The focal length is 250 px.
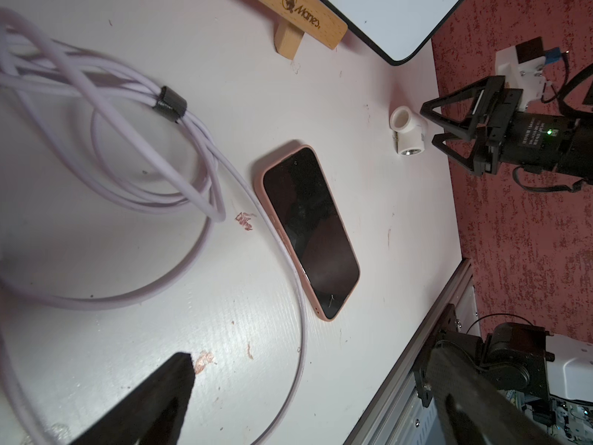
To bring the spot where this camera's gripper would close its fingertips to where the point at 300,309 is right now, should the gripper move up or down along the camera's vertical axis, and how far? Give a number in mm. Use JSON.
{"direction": "down", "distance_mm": 23}

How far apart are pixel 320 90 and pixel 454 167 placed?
515 mm

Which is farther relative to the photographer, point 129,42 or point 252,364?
point 252,364

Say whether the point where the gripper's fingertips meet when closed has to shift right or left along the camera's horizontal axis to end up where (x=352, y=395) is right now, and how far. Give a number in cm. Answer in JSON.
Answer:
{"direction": "right", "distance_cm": 5.5}

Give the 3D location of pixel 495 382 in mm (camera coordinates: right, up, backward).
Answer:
(280, -210, -333)

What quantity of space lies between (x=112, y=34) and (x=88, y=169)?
0.074 metres

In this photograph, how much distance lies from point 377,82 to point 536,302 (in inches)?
24.10

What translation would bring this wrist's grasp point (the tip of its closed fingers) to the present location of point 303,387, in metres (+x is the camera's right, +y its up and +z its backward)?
(0.001, -0.087, -0.126)

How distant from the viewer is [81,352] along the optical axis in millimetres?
128

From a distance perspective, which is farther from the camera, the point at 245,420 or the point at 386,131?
the point at 386,131

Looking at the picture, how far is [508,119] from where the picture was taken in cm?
27.1

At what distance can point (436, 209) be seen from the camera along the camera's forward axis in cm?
48.6

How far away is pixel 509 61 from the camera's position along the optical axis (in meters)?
0.301

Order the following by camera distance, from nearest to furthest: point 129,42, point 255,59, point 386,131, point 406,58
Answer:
point 129,42
point 255,59
point 406,58
point 386,131

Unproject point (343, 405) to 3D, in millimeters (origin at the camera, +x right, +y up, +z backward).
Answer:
(50, -177, -257)

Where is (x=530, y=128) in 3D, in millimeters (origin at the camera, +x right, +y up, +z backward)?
(273, 102, -272)

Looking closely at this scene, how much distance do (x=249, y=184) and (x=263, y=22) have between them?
137 millimetres

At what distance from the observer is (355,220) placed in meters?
0.294

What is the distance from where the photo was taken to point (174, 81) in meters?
0.166

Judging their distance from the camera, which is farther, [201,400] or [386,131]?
[386,131]

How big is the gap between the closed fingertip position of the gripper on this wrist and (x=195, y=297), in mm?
100

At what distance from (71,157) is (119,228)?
1.50 inches

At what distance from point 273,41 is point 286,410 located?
0.976ft

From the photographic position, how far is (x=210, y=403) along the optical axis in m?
0.167

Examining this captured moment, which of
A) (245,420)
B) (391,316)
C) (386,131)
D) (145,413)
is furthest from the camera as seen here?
(386,131)

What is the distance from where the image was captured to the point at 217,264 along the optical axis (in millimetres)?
176

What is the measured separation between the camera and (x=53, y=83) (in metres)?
0.127
